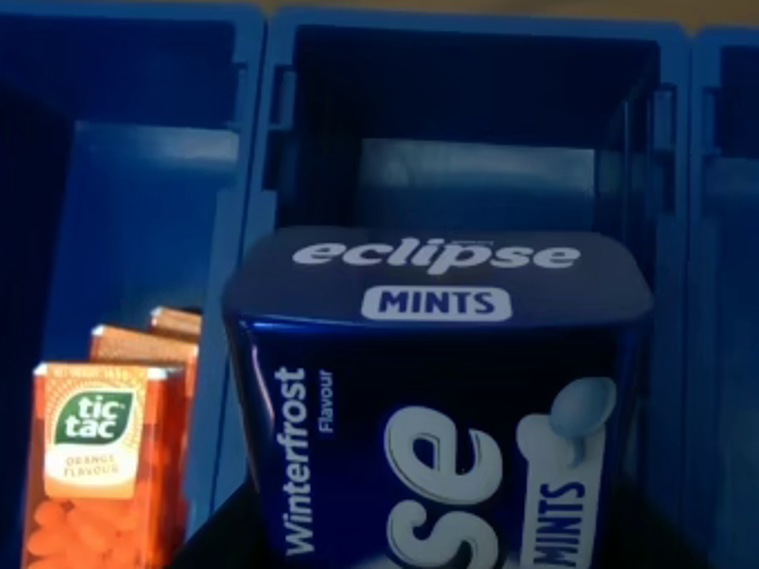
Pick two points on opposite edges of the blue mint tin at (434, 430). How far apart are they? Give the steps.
Actual size ≈ 3.2 cm
Opposite edges: (246, 430), (619, 430)
Apparent size = 619 - 246 = 373 px
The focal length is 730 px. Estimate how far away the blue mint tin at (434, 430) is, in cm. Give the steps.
Distance from the camera = focal length * actual size / apparent size = 730 * 3.2 / 373 = 6.3 cm
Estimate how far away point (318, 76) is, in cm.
19.4
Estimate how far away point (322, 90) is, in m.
0.20
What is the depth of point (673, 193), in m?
0.16
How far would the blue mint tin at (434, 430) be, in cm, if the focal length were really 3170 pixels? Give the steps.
Distance from the camera = focal length * actual size / apparent size = 3170 * 3.2 / 373 = 27.2 cm
